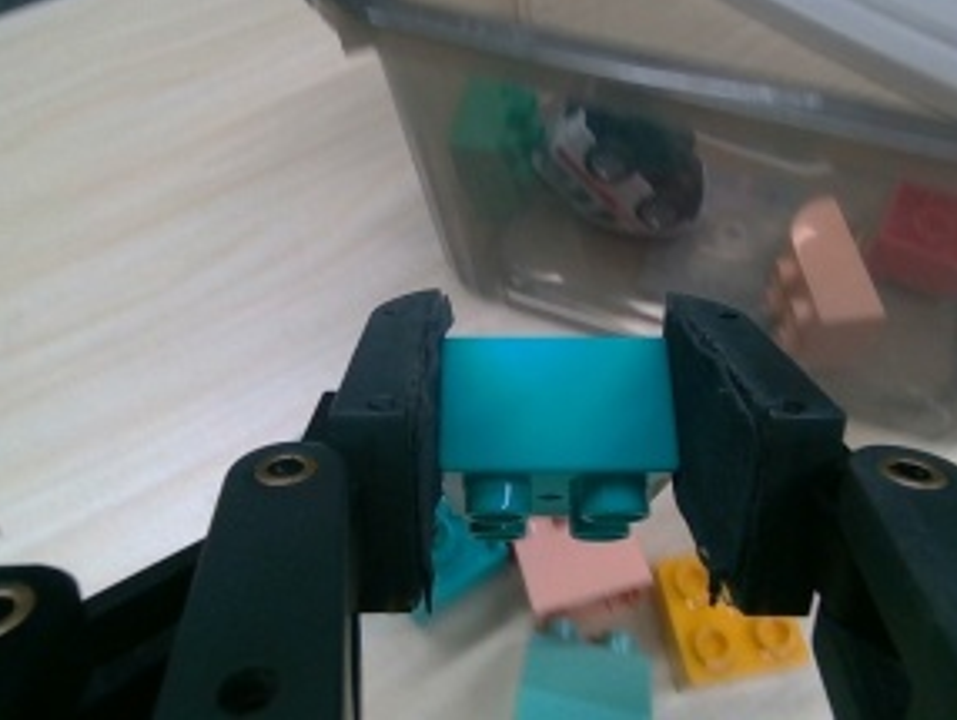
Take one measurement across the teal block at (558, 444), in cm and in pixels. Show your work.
Real size ≈ 2.3 cm
Edges: (558, 339), (558, 514)
Size in the image = 514 - 339 = 175 px
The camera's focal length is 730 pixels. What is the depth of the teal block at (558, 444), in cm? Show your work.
Depth = focal length × real size / size in the image = 730 × 2.3 / 175 = 9.6 cm
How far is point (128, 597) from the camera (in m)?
0.065
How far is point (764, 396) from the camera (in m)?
0.076
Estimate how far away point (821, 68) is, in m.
0.333
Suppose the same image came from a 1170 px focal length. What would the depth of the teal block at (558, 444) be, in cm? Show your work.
Depth = focal length × real size / size in the image = 1170 × 2.3 / 175 = 15.4 cm
